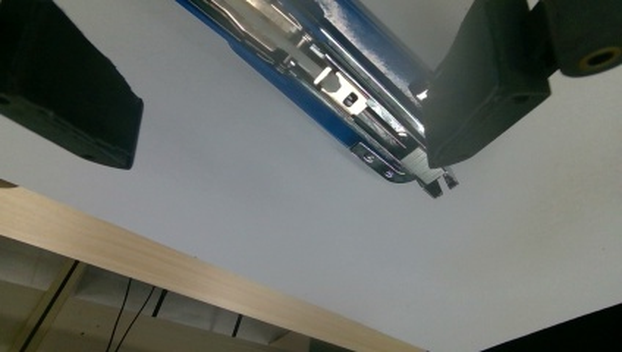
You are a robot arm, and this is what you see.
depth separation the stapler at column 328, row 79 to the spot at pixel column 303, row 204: 9.4 cm
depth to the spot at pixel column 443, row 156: 8.1 cm
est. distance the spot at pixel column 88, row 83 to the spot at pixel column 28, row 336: 132.3 cm
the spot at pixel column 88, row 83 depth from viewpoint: 7.5 cm
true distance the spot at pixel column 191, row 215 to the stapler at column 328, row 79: 14.9 cm
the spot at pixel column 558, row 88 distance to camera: 17.1 cm
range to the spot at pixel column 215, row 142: 18.7 cm
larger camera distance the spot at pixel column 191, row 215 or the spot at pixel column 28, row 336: the spot at pixel column 28, row 336
